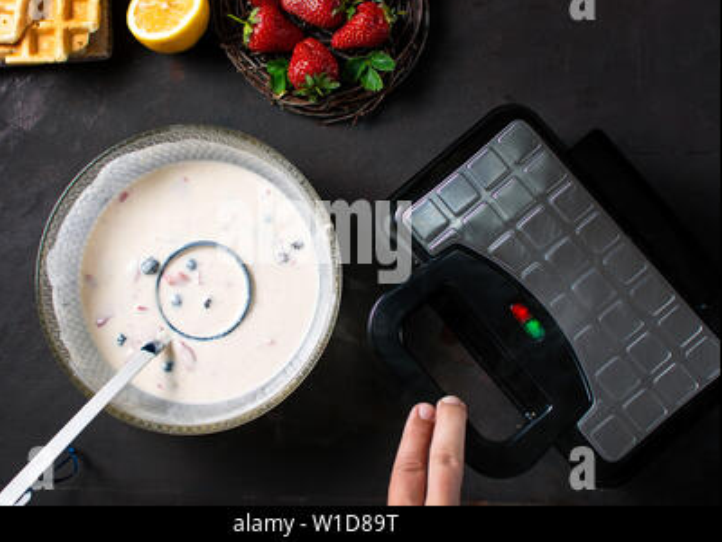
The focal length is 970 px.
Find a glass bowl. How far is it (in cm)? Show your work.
Location: (91, 358)
Edge pixels: (123, 420), (249, 138)
Apparent size = sqrt((249 - 123)**2 + (420 - 138)**2) = 309 px
True size ~ 22.5 cm
Depth = focal length * true size / apparent size = 970 * 22.5 / 309 = 70.6 cm
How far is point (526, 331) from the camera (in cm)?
68.5
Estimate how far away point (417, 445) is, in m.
0.67
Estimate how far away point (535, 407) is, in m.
0.69
